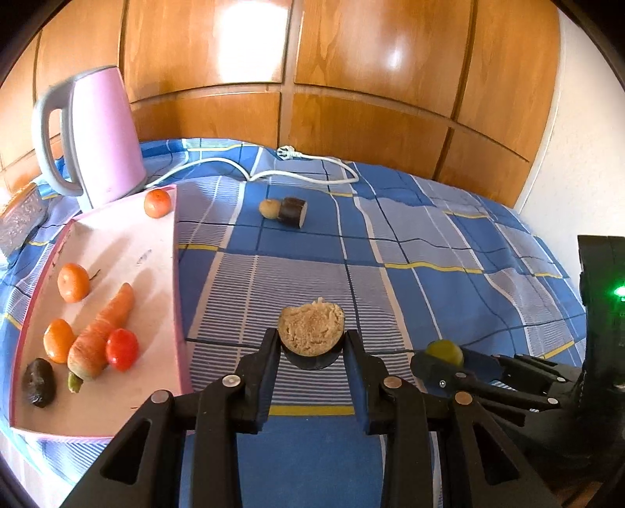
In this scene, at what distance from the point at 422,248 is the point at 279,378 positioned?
24.0 centimetres

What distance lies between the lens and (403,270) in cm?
25.4

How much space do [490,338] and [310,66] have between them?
0.518m

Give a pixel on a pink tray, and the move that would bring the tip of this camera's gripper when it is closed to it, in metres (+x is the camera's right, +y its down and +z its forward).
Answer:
[129, 250], offset (-0.206, -0.060, 0.086)

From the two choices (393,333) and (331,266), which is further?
(331,266)

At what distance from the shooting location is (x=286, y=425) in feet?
0.421

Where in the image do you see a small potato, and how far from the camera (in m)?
(268, 208), 0.277 m

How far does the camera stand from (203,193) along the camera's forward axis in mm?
311

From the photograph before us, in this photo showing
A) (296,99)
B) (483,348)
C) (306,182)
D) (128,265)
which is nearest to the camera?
(483,348)

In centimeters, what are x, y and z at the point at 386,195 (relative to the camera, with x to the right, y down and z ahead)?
(13.0, -13.1, 37.9)

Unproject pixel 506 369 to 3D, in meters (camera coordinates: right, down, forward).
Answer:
(0.138, 0.068, 0.116)

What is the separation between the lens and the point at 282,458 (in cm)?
11.2

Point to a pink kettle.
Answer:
(100, 136)

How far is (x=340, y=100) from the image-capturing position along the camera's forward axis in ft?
1.280

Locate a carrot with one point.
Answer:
(102, 332)

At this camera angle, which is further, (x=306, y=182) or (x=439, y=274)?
(x=306, y=182)

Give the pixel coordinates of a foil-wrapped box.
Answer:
(20, 215)

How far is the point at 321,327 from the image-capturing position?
10.8 cm

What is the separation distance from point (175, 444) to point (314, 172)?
0.402m

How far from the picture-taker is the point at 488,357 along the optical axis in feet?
0.430

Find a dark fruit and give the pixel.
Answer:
(38,382)

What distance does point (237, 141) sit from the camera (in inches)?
16.74

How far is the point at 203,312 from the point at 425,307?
204mm
